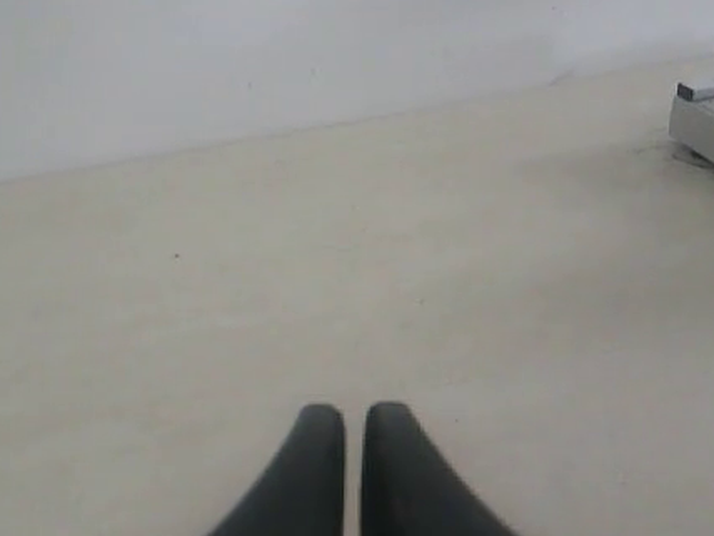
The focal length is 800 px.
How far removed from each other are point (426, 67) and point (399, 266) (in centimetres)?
25.0

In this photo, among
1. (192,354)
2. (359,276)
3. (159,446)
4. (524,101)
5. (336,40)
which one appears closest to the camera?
(159,446)

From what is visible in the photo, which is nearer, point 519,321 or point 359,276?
point 519,321

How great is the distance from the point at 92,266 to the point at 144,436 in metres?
0.17

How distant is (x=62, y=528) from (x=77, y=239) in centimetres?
25.5

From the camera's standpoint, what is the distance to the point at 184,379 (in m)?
0.42

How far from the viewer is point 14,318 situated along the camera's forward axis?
1.585ft

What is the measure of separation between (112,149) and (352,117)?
0.656ft

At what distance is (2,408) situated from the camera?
0.42 m

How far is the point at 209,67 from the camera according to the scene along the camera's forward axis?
2.080 ft

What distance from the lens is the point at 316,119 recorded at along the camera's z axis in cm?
68.0

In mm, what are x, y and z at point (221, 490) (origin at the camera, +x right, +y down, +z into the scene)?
(-60, 99, 357)

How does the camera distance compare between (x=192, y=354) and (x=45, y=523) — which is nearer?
(x=45, y=523)

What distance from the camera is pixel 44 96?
24.22 inches

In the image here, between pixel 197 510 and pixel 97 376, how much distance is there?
0.12 metres

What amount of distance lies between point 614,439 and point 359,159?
33.0 centimetres

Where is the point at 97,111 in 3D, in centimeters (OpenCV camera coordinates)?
(-20.3, -12.3, 63.0)

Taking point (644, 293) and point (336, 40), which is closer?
point (644, 293)

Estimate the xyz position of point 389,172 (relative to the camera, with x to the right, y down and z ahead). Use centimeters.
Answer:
(2.4, -7.1, 60.3)

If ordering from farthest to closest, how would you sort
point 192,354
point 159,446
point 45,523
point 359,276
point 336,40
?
point 336,40 > point 359,276 > point 192,354 > point 159,446 > point 45,523

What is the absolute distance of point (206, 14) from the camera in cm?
61.1

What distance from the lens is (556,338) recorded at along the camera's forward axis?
426 millimetres

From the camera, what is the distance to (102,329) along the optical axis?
466 millimetres
